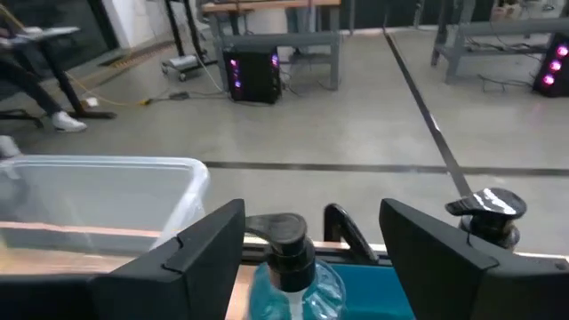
(1) In the end effector frame, what up/down move lines me up with the spray bottle at (286, 259)? Use mm. A rough figure will do.
Solution: That's 51 mm down, gripper frame.
(2) From the wrist camera, does the spray bottle at (286, 259) show up left or right of the gripper?
Solution: It's left for the spray bottle at (286, 259).
(3) With 60 mm more along my pointing direction, would I still be short of the spray bottle at (286, 259)? Answer yes or no.
Solution: No
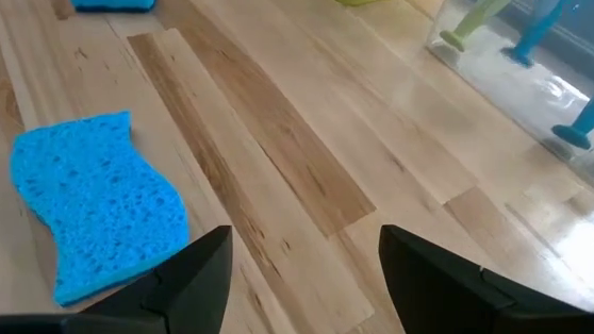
(4) From the wrist camera, does the bright-blue wavy-edged rectangular sponge at (97, 200) show up left or right of the gripper?
Solution: It's left for the bright-blue wavy-edged rectangular sponge at (97, 200).
(5) With 32 mm more along my pointing direction, would I still be short of the bright-blue wavy-edged rectangular sponge at (97, 200)? Answer yes or no.
Solution: Yes
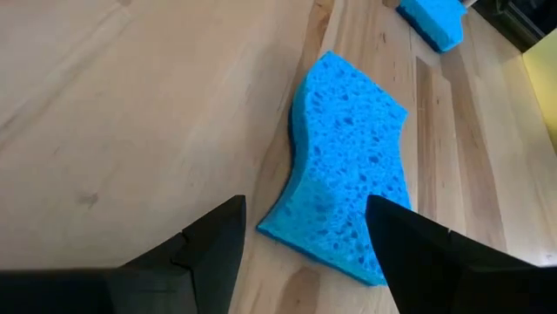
(6) From the wrist camera, does the bright-blue sponge at (349, 174) show up left or right of the gripper?
Solution: It's right for the bright-blue sponge at (349, 174).
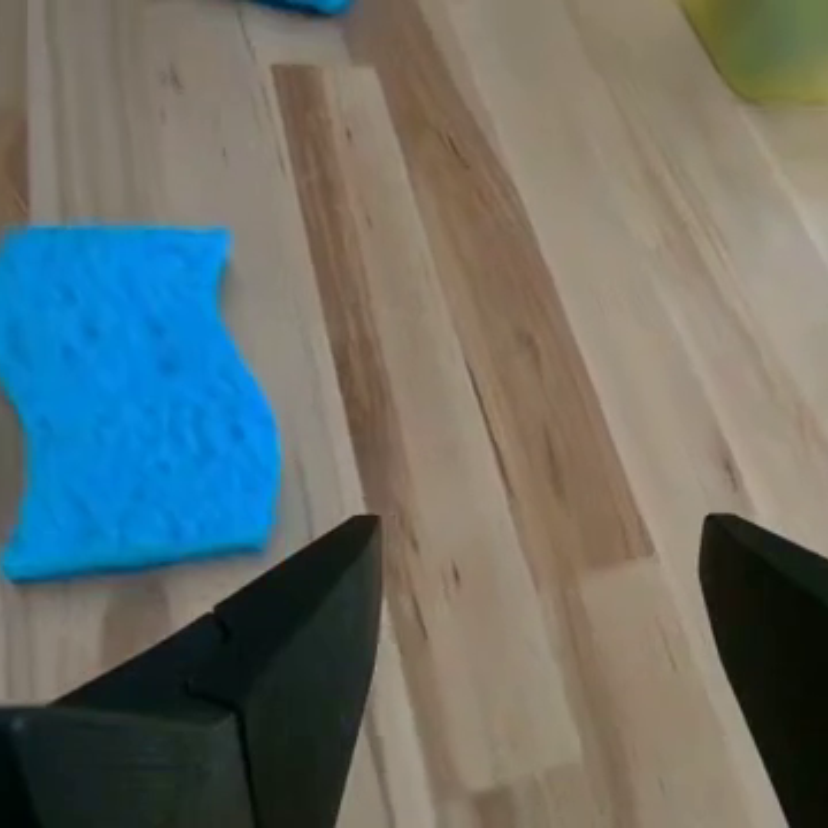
(7) From the wrist camera, does the blue sponge at (139, 394) show up left or right of the gripper?
Solution: It's left for the blue sponge at (139, 394).
